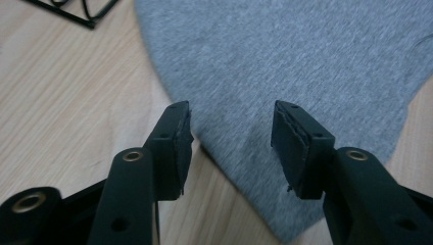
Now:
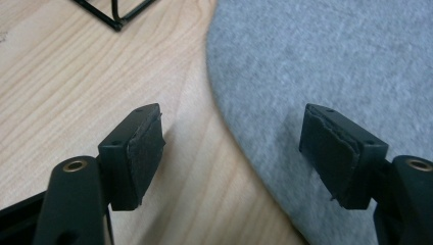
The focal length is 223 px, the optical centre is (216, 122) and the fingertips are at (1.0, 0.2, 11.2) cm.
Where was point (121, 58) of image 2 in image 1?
[98, 50]
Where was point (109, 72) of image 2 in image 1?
[91, 62]
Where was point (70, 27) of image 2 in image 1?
[52, 32]
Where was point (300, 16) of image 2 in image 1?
out of view
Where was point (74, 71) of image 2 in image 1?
[61, 67]
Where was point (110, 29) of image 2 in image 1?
[86, 28]
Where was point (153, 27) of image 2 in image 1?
[122, 20]
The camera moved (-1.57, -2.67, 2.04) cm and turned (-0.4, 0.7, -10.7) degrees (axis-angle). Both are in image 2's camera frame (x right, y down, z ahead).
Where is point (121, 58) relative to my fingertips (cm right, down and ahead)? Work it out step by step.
Match in image 1: (98, 50)
Lens distortion: small
With the camera's turn undone = (98, 50) rotated by (0.4, -0.7, 10.7) degrees = (110, 27)
Disparity in y = 27 - 58 = -31 px
Pixels from centre = 27 - 122 = -95 px
Depth = (focal length · move down - pixels from centre · move ahead) / disparity = (223 · (-2.67) - (-95) · 2.04) / (-31) = (-595.41 - (-193.8)) / (-31) = -401.61 / (-31) = 13.0 cm
Right of the camera = (x - centre x) · depth / focal length = (121 - 216) · 13.0 / 223 = -5.5 cm
Down from the camera = (y - centre y) · depth / focal length = (58 - 122) · 13.0 / 223 = -3.7 cm
From the fingertips = (right, down, depth) - fingertips = (-5.5, -3.7, 13.0) - (1.0, 0.2, 11.2) = (-6.5, -3.9, 1.8) cm
Is that point where the fingertips would close? no
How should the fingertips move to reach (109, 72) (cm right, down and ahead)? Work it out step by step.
Match in image 1: (91, 62)
Lens distortion: small
With the camera's turn undone = (91, 62) rotated by (0.4, -0.7, 10.7) degrees = (101, 37)
Disparity in y = 37 - 72 = -35 px
Pixels from centre = 37 - 122 = -85 px
Depth = (focal length · move down - pixels from centre · move ahead) / disparity = (223 · (-2.67) - (-85) · 2.04) / (-35) = (-595.41 - (-173.4)) / (-35) = -422.01 / (-35) = 12.1 cm
Right of the camera = (x - centre x) · depth / focal length = (109 - 216) · 12.1 / 223 = -5.8 cm
Down from the camera = (y - centre y) · depth / focal length = (72 - 122) · 12.1 / 223 = -2.7 cm
From the fingertips = (right, down, depth) - fingertips = (-5.8, -2.7, 12.1) - (1.0, 0.2, 11.2) = (-6.8, -2.9, 0.9) cm
Is that point where the fingertips would close? no
